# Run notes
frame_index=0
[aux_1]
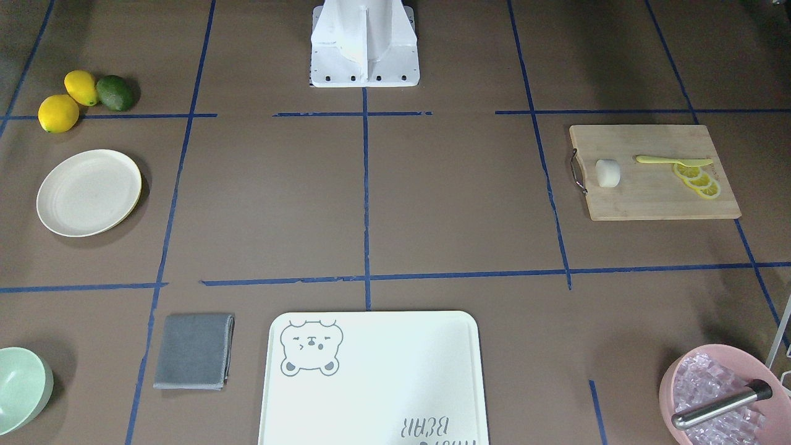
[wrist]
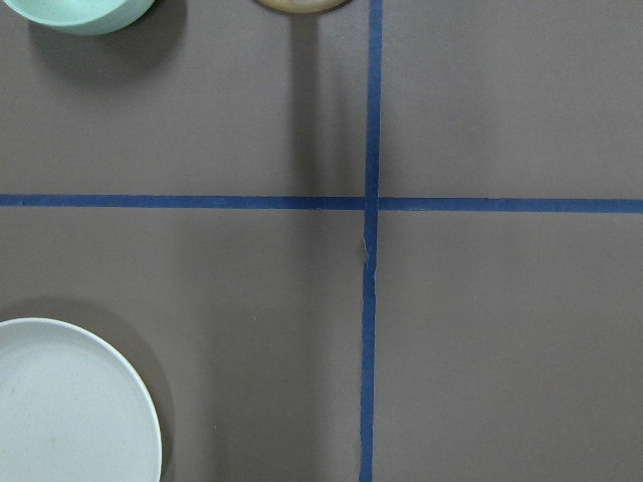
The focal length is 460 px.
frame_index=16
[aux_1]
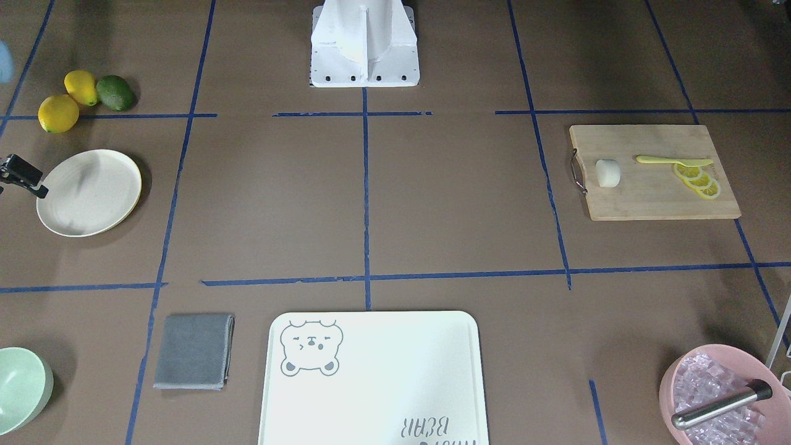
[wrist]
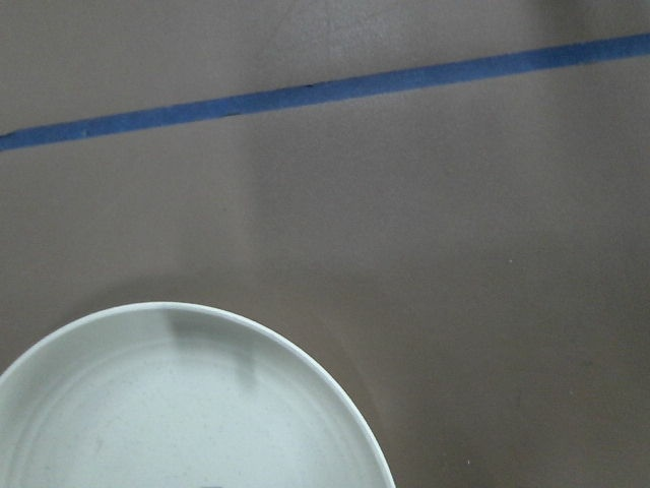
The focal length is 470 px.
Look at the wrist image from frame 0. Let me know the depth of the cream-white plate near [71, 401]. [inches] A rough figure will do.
Approx. 15 inches
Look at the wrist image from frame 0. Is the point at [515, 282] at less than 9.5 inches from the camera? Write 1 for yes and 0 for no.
0
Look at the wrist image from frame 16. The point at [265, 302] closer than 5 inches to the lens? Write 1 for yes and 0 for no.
0
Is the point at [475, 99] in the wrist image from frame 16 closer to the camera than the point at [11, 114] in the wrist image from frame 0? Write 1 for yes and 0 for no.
1
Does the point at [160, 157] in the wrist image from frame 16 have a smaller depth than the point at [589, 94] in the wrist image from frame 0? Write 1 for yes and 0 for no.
1
